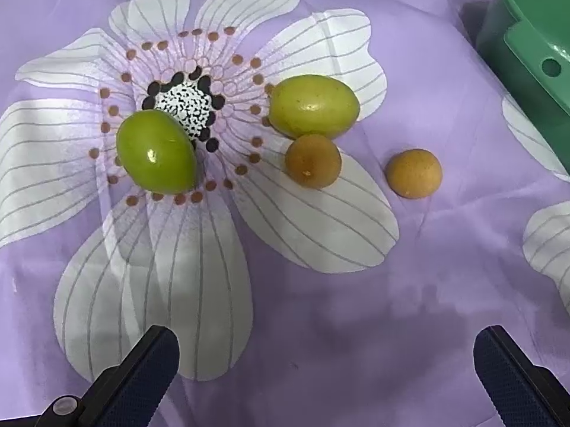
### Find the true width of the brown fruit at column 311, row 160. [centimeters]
Approximately 2.7 cm.

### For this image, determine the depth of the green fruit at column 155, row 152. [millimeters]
Approximately 142 mm.

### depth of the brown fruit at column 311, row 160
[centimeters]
Approximately 16.3 cm.

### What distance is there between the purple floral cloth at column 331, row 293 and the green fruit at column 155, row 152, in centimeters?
Approximately 9.9 cm.

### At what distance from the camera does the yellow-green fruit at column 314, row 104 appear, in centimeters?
Approximately 16.8 cm.

